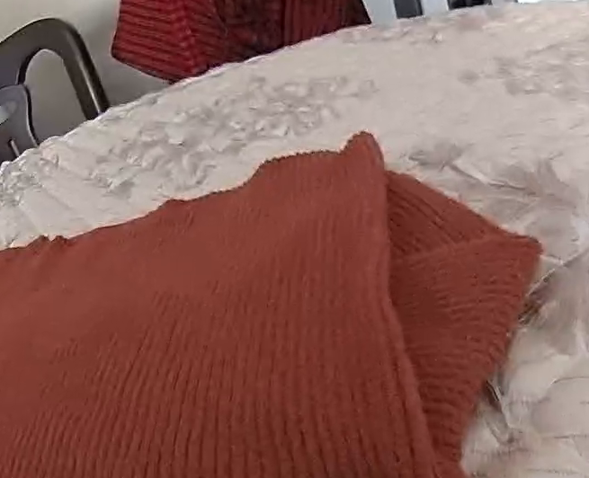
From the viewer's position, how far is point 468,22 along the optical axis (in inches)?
17.80

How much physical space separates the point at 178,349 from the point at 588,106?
23.8cm

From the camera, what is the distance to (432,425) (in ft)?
0.41

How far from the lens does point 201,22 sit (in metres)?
0.80

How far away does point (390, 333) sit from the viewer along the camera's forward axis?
133 millimetres

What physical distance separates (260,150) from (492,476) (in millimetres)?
258

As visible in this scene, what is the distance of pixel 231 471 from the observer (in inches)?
4.94

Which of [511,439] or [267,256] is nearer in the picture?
[511,439]

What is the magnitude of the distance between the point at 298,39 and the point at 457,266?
0.67m

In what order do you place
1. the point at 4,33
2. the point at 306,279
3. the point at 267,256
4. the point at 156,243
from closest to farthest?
the point at 306,279 < the point at 267,256 < the point at 156,243 < the point at 4,33

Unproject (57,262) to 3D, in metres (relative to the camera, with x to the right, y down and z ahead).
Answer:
(-0.130, 0.007, 0.288)

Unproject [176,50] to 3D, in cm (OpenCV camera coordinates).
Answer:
(-18.3, -30.3, 82.8)

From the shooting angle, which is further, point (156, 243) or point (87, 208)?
point (87, 208)

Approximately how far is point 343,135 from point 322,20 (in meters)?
0.50

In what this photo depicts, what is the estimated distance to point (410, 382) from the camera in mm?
120

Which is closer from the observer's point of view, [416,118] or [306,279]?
[306,279]

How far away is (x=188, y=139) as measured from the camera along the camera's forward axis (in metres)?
0.42

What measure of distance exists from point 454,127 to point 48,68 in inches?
30.23

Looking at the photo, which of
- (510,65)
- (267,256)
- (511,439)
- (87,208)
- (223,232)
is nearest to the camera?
(511,439)

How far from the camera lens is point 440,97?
0.32 meters

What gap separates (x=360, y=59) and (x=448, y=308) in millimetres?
334

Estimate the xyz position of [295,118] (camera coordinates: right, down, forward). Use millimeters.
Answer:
(0, -82, 370)

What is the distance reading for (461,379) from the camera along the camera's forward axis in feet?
0.44
